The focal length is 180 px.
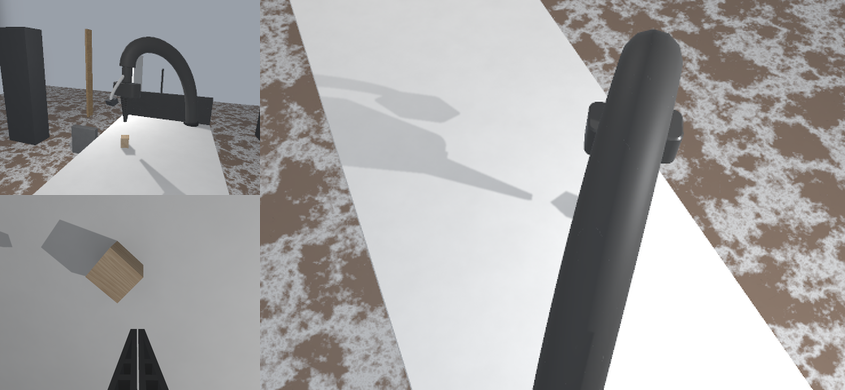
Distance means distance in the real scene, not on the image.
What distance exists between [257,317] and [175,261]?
126 mm

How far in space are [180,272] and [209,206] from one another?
0.071 meters

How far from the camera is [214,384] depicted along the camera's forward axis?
268mm

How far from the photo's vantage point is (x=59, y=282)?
221 millimetres

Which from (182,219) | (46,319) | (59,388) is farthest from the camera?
(59,388)

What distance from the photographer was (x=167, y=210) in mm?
181

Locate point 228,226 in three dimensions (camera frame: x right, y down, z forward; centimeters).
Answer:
(10.1, -6.8, 18.3)

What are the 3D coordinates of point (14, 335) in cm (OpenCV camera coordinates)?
(-16.7, 6.3, 25.8)

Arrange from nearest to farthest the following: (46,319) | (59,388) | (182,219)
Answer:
(182,219), (46,319), (59,388)

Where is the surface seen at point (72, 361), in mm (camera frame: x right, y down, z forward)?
(-87, 103, 269)

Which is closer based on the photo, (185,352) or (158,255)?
(158,255)

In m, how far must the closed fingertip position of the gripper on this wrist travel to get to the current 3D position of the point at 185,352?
0.161

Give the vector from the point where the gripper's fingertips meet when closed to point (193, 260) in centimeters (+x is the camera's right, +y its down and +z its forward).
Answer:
(6.5, -6.4, 8.4)

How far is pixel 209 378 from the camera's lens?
264 millimetres

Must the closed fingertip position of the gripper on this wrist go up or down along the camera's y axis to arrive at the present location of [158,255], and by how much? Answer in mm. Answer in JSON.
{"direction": "up", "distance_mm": 69}

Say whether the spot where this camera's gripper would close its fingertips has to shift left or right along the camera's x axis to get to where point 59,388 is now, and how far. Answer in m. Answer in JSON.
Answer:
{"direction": "left", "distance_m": 0.120}

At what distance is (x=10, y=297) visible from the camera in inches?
9.22

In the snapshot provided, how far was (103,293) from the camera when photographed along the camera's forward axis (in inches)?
8.74

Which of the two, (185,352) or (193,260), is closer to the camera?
(193,260)

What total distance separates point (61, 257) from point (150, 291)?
112 millimetres

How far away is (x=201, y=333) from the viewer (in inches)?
9.24

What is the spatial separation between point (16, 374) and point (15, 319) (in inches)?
4.24

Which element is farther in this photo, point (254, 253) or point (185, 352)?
point (185, 352)

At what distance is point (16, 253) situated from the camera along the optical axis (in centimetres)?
21.0

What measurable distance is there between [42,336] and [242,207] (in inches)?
11.34

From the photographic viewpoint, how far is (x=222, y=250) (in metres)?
0.193

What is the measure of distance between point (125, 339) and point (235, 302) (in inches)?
5.76
